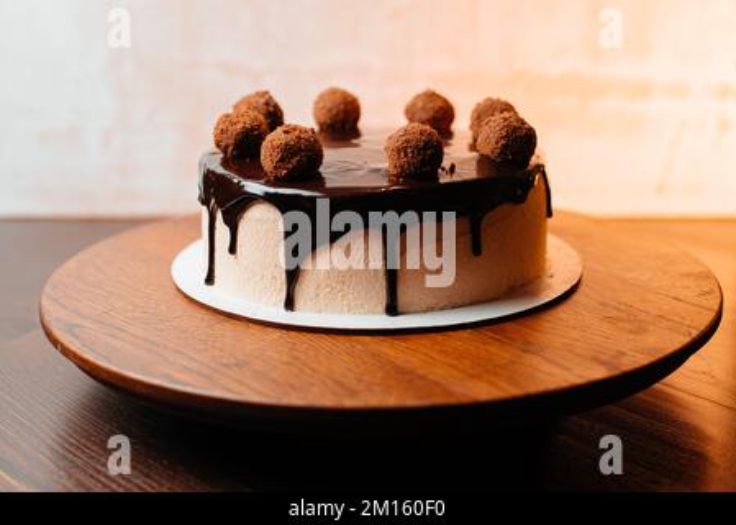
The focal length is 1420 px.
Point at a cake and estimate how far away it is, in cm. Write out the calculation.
Pixel: (366, 191)
Edges: (202, 230), (549, 214)
Size in pixels = √((549 - 202)² + (230 - 214)²) = 347 px
Actual size ≈ 18.8 cm
Depth = focal length · actual size / size in pixels = 1420 · 18.8 / 347 = 76.9 cm
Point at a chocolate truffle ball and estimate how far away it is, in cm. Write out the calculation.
Pixel: (507, 140)
Edges: (481, 128), (533, 150)
Size in pixels = √((533 - 481)² + (150 - 128)²) = 56 px
Actual size ≈ 3.2 cm
Depth = focal length · actual size / size in pixels = 1420 · 3.2 / 56 = 81.1 cm
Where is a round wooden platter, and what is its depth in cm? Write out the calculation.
Pixel: (381, 371)
Edges: (56, 346), (715, 327)
Size in pixels = √((715 - 56)² + (346 - 327)²) = 659 px
Actual size ≈ 32.7 cm
Depth = focal length · actual size / size in pixels = 1420 · 32.7 / 659 = 70.5 cm
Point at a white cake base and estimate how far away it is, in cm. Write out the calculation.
Pixel: (453, 317)
Edges: (187, 294), (577, 281)
Size in pixels = √((577 - 187)² + (294 - 281)²) = 390 px
Actual size ≈ 21.9 cm
Depth = focal length · actual size / size in pixels = 1420 · 21.9 / 390 = 79.7 cm
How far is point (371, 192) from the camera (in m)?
0.74
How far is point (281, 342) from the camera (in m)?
0.72
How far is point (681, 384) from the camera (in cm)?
79.9
